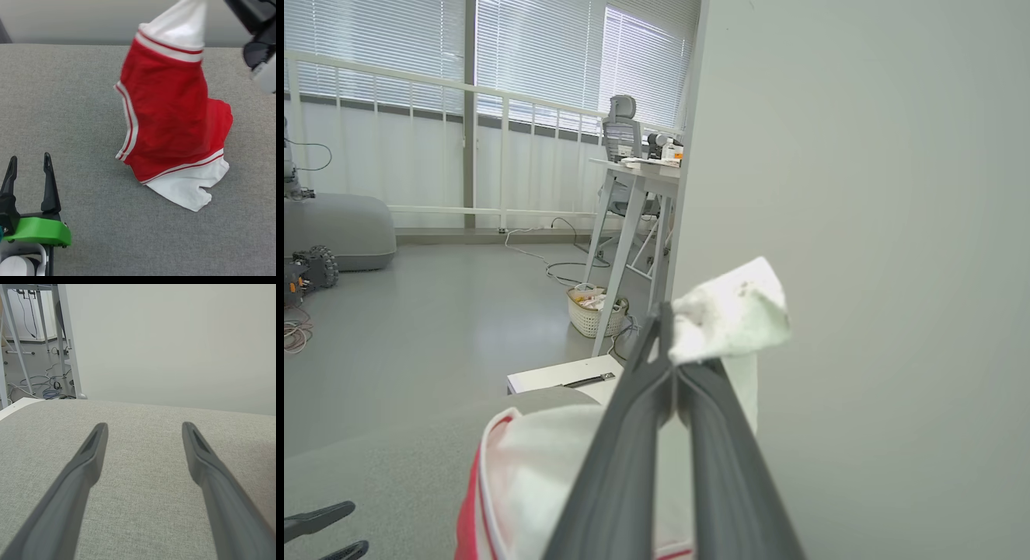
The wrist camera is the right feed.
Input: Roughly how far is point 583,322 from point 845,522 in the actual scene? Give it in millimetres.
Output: Best guess: 1302 millimetres.
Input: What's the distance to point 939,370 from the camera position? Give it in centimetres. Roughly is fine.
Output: Depth: 42 centimetres.
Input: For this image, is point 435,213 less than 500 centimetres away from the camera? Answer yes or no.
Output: yes
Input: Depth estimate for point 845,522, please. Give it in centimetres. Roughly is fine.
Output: Depth: 53 centimetres.
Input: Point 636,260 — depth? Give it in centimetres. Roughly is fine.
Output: About 278 centimetres from the camera.
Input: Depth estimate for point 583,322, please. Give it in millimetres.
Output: It's 1680 millimetres away.
